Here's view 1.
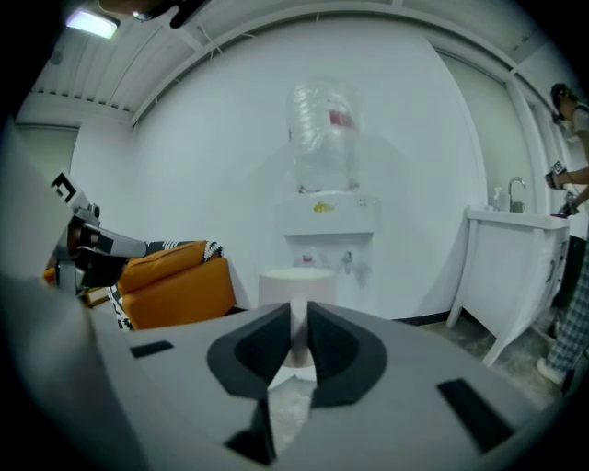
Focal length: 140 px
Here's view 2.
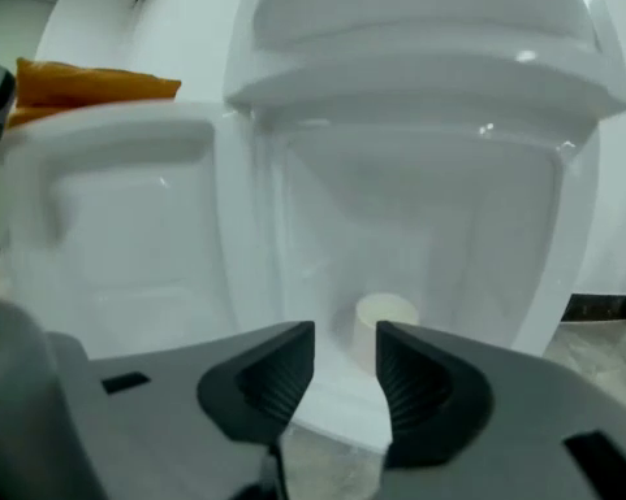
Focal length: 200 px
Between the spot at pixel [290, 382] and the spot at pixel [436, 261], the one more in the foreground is the spot at pixel [290, 382].
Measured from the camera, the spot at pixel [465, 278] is 26 centimeters away.
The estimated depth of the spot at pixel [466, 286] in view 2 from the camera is 26 centimeters.
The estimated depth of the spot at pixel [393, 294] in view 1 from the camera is 69 centimeters.
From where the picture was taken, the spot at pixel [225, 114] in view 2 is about 15 centimeters away.
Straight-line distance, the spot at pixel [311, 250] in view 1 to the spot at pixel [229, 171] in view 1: 81 centimeters.
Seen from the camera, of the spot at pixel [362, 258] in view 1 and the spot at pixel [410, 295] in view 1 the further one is the spot at pixel [410, 295] in view 1.
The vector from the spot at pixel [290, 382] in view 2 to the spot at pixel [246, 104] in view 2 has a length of 21 centimeters.
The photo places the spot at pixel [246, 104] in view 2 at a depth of 14 centimeters.
